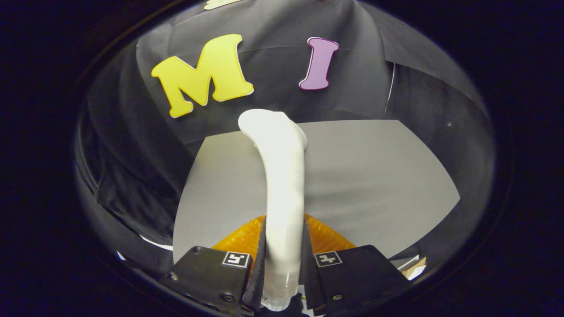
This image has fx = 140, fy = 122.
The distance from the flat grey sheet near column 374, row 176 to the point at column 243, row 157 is 19.6 centimetres.
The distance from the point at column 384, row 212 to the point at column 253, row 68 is 58.0 centimetres.
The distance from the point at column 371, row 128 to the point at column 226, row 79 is 47.9 centimetres.
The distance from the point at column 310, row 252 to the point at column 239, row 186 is 13.1 centimetres.
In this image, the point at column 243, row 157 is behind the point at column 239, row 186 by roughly 4.1 centimetres.
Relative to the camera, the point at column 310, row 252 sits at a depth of 7.5 centimetres.
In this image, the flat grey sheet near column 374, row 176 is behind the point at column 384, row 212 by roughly 3.8 centimetres.
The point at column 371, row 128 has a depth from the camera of 24.6 centimetres.
